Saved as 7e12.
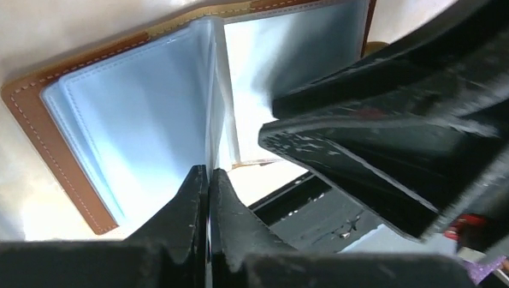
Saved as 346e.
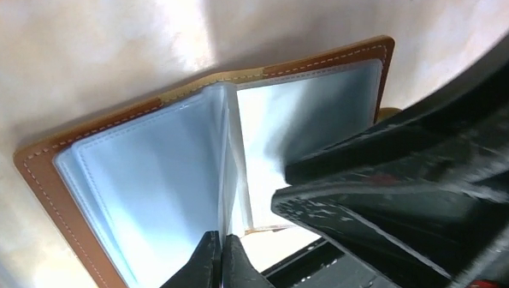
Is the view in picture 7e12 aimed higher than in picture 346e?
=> No
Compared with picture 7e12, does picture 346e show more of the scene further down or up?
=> Up
